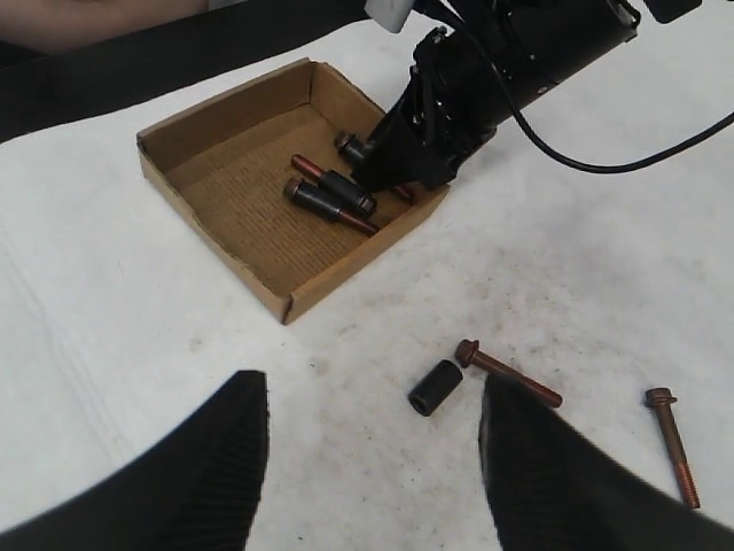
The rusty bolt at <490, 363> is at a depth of 36.5 cm.
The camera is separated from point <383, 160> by 38.9 cm.
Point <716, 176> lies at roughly 52.5 cm from the camera.
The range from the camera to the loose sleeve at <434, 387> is 34.4 cm.
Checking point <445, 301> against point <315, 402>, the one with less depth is point <315, 402>.
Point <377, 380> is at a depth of 35.5 cm.
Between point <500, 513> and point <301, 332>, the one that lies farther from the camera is point <301, 332>.
